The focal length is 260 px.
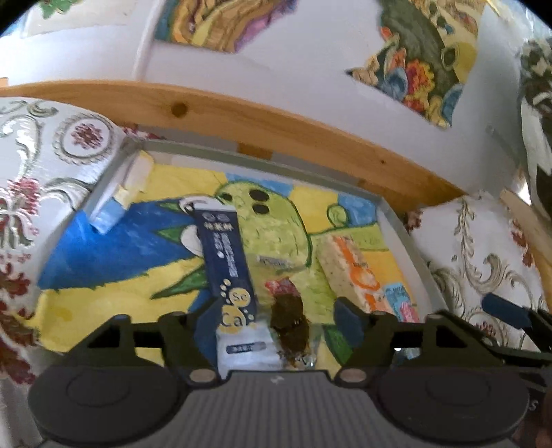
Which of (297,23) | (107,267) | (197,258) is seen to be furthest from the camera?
(297,23)

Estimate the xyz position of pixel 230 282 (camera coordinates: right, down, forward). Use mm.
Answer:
(-37, 34, 194)

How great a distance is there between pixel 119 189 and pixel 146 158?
0.203 feet

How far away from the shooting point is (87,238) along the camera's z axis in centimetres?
15.8

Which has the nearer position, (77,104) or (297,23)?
(77,104)

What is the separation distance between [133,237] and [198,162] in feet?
0.432

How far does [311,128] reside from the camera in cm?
30.1

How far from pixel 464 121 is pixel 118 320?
1.936 feet

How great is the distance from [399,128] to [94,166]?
0.447 m

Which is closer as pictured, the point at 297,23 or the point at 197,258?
the point at 197,258

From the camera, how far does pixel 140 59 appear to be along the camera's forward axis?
0.847ft

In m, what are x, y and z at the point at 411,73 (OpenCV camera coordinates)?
(0.225, -0.279, 0.321)

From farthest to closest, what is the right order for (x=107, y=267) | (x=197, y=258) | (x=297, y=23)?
(x=297, y=23)
(x=197, y=258)
(x=107, y=267)

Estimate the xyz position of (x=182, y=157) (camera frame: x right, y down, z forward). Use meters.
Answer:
(-0.115, -0.098, 0.282)

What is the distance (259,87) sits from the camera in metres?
0.322

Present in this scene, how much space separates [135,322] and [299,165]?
268mm

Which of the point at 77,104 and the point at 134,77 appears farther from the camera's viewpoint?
the point at 134,77

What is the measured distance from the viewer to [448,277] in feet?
0.829

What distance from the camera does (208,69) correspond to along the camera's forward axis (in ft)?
0.962

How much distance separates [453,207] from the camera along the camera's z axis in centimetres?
30.6

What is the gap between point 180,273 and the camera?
197 millimetres

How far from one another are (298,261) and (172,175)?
172 millimetres

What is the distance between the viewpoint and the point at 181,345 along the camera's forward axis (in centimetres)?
7.3
